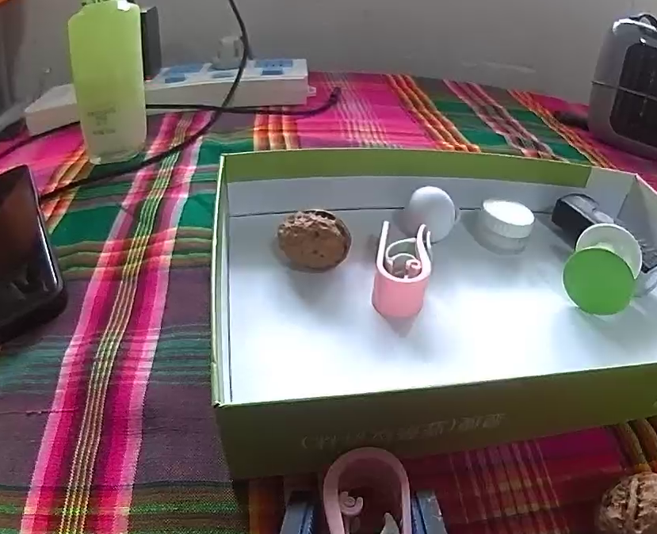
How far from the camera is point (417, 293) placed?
183 millimetres

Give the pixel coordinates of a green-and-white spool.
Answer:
[603,270]

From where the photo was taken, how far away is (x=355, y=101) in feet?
1.364

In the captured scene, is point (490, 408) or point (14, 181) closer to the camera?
point (490, 408)

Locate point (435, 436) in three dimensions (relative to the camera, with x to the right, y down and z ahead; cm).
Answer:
(3.1, 4.8, 13.1)

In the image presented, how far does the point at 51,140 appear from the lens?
1.189 feet

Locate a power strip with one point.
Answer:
(202, 88)

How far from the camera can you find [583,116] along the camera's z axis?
1.480 feet

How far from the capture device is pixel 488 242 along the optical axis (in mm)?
229

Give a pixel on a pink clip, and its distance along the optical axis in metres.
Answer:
(364, 524), 0.113 metres

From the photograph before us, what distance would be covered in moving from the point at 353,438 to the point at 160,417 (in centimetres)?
6.7

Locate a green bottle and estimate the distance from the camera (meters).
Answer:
(106, 57), 0.269 meters

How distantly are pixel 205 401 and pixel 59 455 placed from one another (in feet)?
0.179

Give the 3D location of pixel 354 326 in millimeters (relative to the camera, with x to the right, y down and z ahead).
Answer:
(10, 23, 183)

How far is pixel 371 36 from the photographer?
556 millimetres

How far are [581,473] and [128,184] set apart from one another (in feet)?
0.911

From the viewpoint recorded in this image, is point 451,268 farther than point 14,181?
No

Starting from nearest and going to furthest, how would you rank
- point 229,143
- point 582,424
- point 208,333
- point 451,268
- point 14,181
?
point 582,424
point 208,333
point 451,268
point 14,181
point 229,143

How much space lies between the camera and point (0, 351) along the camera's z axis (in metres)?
0.171

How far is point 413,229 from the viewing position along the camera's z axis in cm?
22.6

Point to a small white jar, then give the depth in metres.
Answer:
(507, 223), 0.218 metres

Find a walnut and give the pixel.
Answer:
(313, 239)

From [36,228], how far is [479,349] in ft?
0.724
